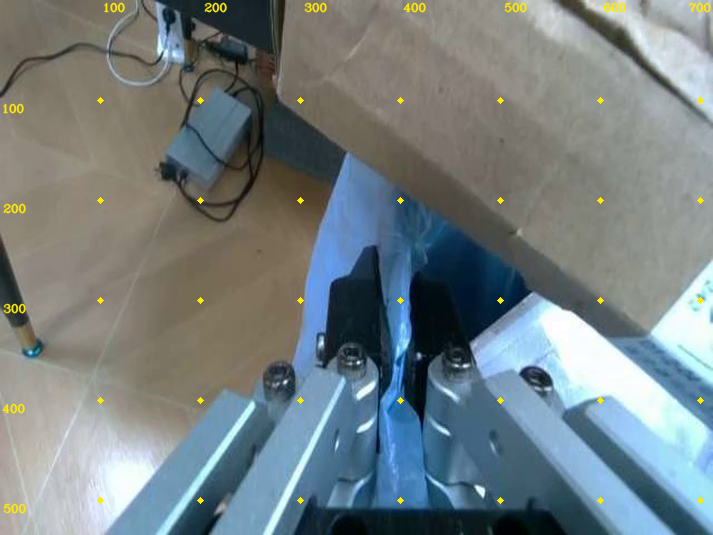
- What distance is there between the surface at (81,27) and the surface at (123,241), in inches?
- Approximately 24.4 inches.
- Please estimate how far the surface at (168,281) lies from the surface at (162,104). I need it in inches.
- Approximately 18.2 inches.
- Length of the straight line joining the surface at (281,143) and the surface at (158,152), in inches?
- Approximately 13.6 inches.
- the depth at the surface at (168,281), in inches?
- Approximately 35.1 inches.
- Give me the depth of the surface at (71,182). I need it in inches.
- Approximately 36.2 inches.
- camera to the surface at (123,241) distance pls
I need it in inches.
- Approximately 35.3 inches.
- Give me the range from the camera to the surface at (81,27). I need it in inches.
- Approximately 44.0 inches.
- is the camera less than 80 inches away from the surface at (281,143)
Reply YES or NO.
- YES.
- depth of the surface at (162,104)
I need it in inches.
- Approximately 43.0 inches.
